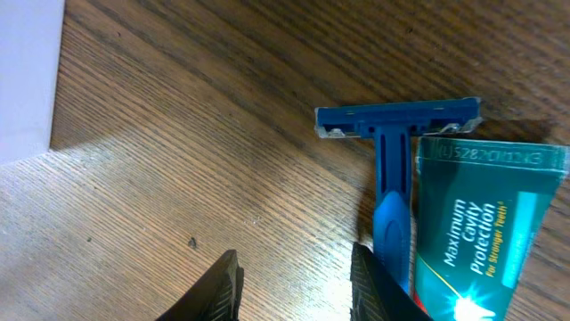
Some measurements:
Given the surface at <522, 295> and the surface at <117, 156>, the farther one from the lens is the surface at <117, 156>.
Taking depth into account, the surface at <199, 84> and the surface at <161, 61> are 0.7 inches apart.
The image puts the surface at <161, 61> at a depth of 4.1 inches.
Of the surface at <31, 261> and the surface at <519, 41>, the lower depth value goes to the surface at <519, 41>.
